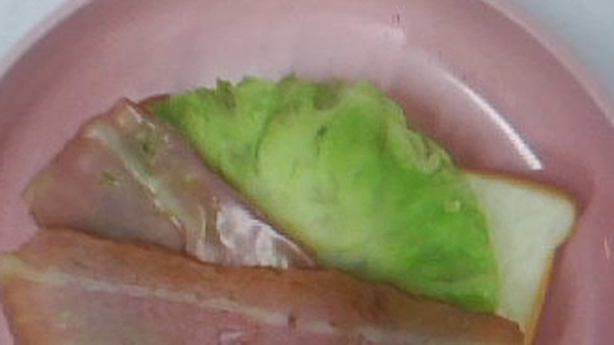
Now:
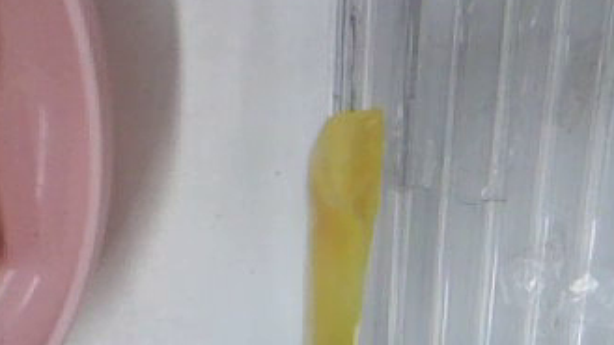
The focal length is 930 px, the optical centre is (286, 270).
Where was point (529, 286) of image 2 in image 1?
out of view
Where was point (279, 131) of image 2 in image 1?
out of view
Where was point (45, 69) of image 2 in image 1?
out of view
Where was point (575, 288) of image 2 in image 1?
out of view
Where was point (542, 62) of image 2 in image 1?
out of view
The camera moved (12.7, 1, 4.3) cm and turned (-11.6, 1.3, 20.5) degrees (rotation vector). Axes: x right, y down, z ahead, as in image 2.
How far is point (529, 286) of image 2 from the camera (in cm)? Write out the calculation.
Match in image 1: out of view, so can't triangulate
Depth by eye: about 23.0 cm
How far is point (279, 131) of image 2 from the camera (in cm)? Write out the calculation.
Match in image 1: out of view, so can't triangulate
Depth by eye: about 22.2 cm
